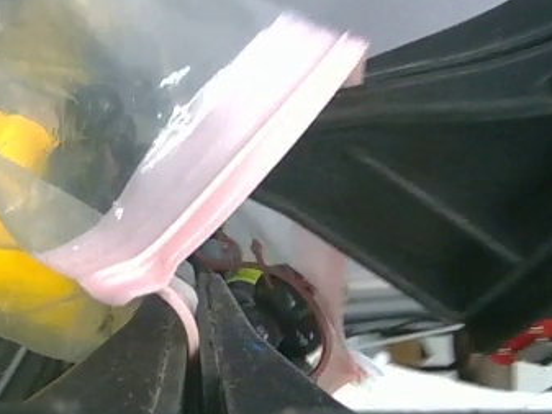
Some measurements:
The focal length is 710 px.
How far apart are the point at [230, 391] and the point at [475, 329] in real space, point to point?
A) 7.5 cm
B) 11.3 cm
B
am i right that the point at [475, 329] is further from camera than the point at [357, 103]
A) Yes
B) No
A
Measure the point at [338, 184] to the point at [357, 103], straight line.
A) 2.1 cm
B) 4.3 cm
A
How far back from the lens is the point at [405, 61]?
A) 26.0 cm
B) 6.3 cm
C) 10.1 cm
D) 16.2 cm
D
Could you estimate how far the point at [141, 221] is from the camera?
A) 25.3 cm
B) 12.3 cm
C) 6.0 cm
B
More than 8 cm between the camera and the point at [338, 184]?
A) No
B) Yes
B
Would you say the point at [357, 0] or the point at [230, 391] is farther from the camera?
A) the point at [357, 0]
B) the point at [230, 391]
A
